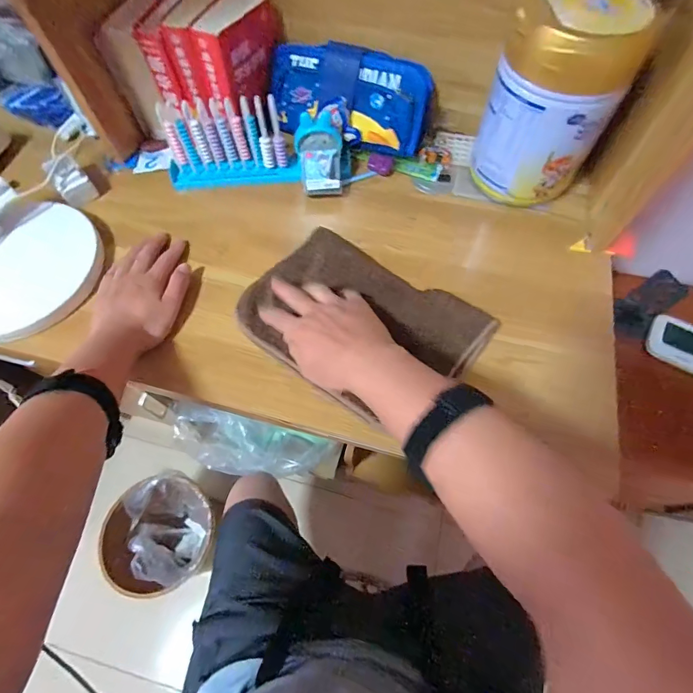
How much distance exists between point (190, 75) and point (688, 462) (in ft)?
3.426

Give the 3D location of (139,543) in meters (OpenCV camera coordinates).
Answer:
(-0.388, 0.368, 0.727)

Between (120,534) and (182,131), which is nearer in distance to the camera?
(182,131)

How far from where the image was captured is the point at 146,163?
55.0 centimetres

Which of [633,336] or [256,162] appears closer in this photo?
[256,162]

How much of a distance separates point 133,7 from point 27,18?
5.10 inches

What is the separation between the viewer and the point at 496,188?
491mm

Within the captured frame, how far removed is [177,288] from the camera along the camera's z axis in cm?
43.5

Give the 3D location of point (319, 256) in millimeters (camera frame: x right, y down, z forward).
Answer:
(-32, -108, 468)

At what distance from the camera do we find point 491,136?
450 mm

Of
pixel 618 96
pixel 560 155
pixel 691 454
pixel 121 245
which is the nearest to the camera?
pixel 618 96

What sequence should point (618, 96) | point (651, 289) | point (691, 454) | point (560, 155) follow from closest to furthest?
1. point (618, 96)
2. point (560, 155)
3. point (651, 289)
4. point (691, 454)

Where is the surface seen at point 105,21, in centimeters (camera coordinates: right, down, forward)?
(-29.3, -39.5, 47.2)

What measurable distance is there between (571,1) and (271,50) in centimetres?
35.1

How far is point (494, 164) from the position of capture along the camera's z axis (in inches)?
18.49

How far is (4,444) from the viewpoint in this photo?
0.248 m

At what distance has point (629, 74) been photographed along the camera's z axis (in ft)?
1.204

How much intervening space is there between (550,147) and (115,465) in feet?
3.076

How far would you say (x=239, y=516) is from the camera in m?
0.616

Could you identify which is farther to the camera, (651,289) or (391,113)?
(651,289)

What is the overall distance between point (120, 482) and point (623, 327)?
104.3 cm

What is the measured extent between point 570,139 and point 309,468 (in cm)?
68.1

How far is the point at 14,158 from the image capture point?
554 millimetres
